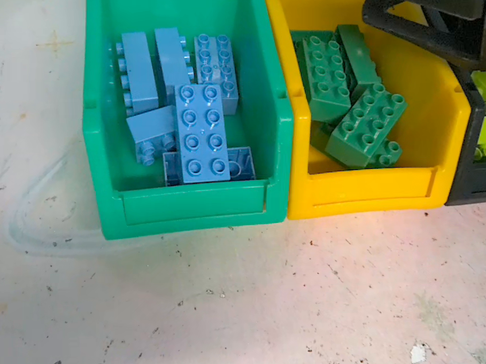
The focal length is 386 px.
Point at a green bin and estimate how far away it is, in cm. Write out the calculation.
Location: (192, 211)
Opposite edges: (83, 96), (287, 96)
Span in pixels = 287 - 83 = 204 px
Physical span: about 12.3 cm
Depth = focal length * physical span / span in pixels = 386 * 12.3 / 204 = 23.3 cm
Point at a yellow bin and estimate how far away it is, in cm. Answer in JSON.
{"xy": [364, 193], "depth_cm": 26.9}
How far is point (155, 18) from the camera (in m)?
0.307
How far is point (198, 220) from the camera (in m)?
0.251
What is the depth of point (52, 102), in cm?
31.4
